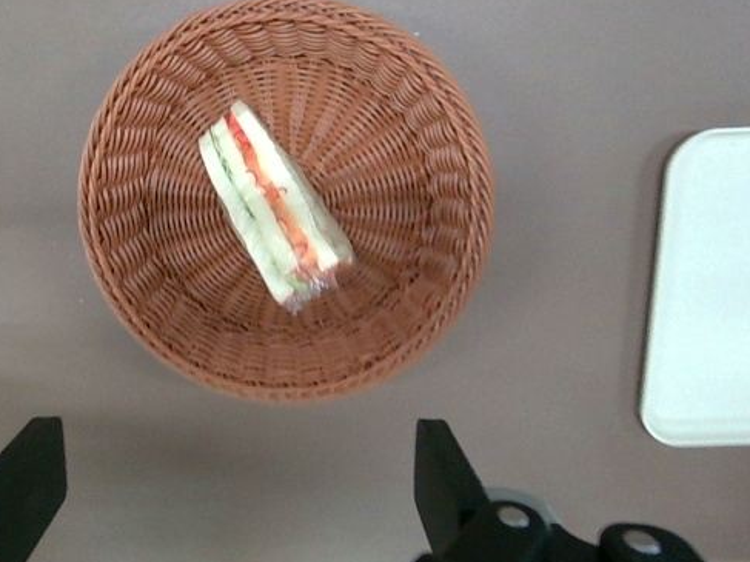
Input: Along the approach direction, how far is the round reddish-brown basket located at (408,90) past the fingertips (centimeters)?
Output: 27.4
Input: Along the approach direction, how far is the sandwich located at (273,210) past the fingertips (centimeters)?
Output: 22.2
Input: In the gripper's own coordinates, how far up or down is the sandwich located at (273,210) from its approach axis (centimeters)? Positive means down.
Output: -3.2
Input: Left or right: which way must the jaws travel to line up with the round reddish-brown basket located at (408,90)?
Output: right
